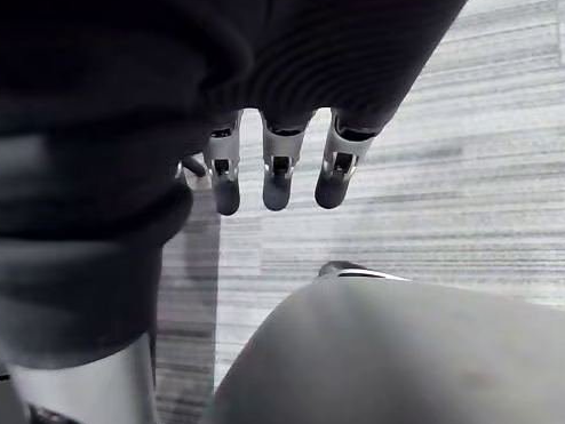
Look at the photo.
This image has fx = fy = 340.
Could you check if the spot at pixel x=152, y=133 is closer to the camera than 2 centimeters? Write 1 for yes and 0 for no.
Answer: 0
Could you check if the spot at pixel x=444, y=280 is closer to the camera than 20 centimeters? Write 1 for yes and 0 for no.
Answer: 0
Could you check if the spot at pixel x=337, y=368 is closer to the camera than 5 centimeters? Write 1 for yes and 0 for no.
Answer: 0
Could you check if the spot at pixel x=217, y=300 is closer to the camera than 40 centimeters? Write 1 for yes and 0 for no.
Answer: 0
Could you check if the spot at pixel x=475, y=69 is closer to the camera than 20 centimeters? Write 1 for yes and 0 for no.
Answer: 0
